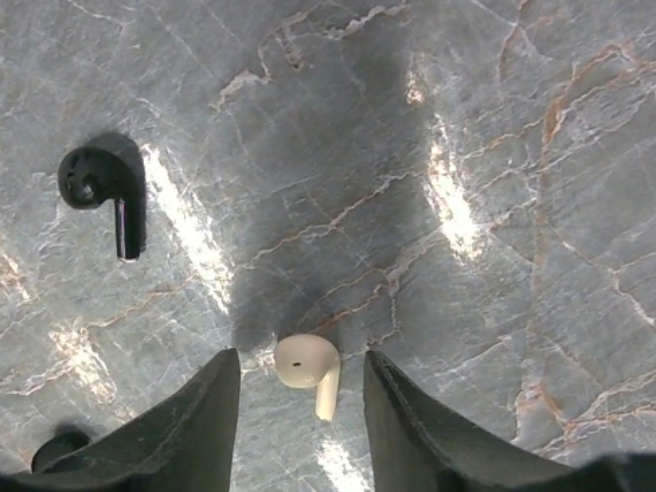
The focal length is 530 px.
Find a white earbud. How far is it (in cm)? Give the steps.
Position in the image: (305, 356)
Edges: (280, 377), (338, 377)
Size in pixels = 338 - 280 = 58 px
Real size ~ 1.7 cm
Distance = focal length * real size / size in pixels = 530 * 1.7 / 58 = 15.5 cm
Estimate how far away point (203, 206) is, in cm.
13.9
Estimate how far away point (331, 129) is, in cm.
12.9
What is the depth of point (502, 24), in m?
0.12
